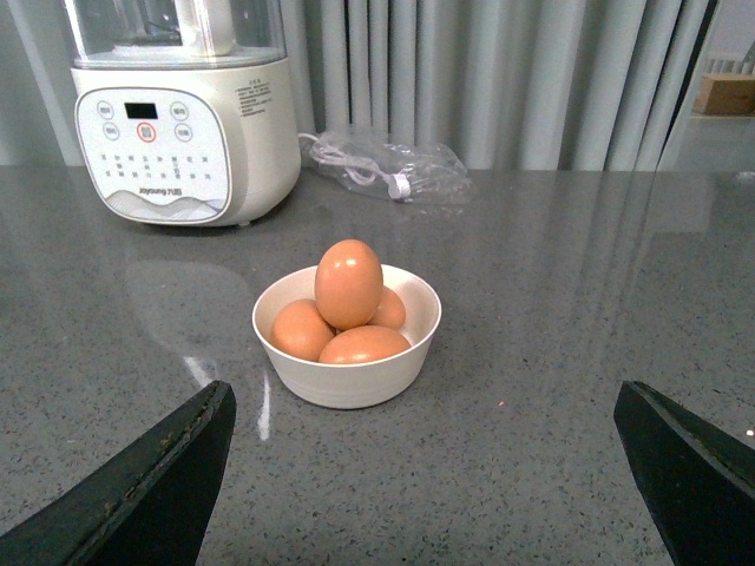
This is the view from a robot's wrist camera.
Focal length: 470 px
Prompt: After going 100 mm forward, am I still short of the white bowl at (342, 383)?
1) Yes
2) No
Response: 1

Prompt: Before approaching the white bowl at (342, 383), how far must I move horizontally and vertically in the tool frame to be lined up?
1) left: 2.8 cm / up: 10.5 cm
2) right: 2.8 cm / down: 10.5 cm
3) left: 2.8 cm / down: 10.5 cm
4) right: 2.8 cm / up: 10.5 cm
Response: 3

